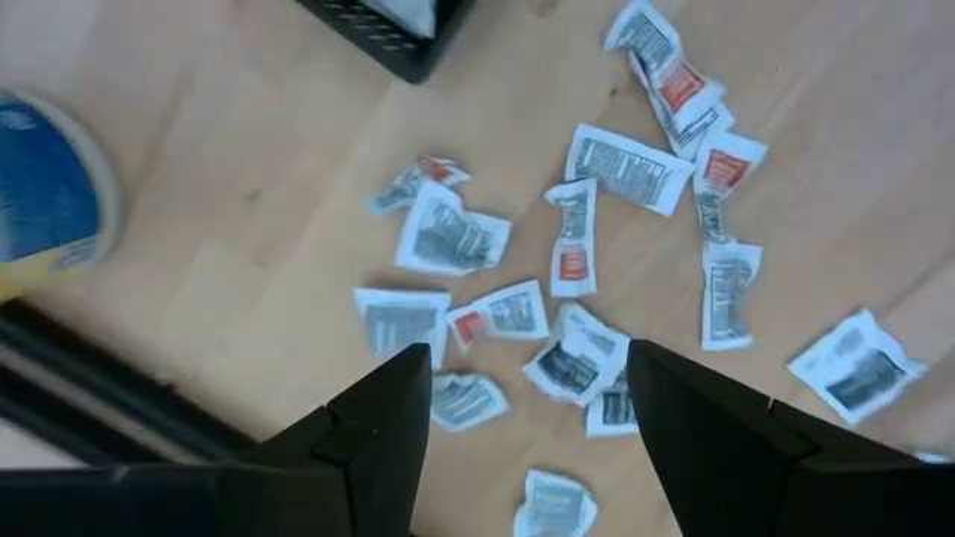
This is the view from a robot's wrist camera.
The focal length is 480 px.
The distance from the camera to the small white packet at x=857, y=367 is 10 in.
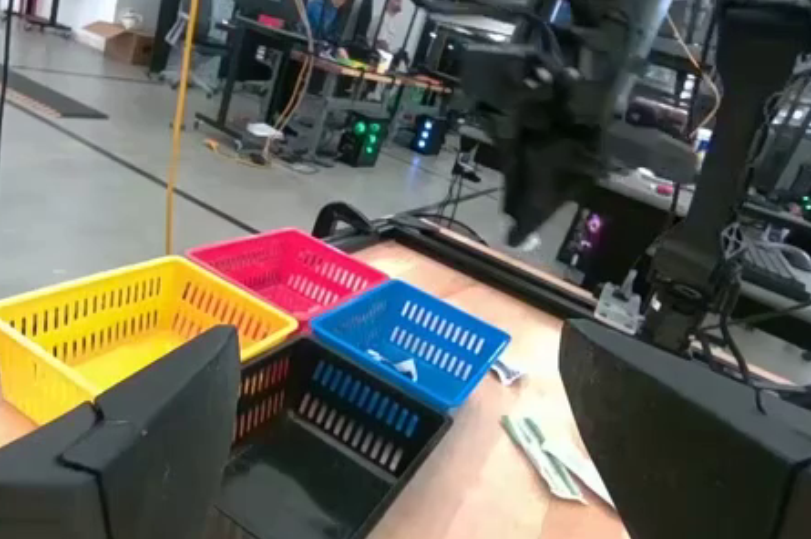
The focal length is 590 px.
The distance from the camera to the blue bin at x=400, y=323 is 20 in.
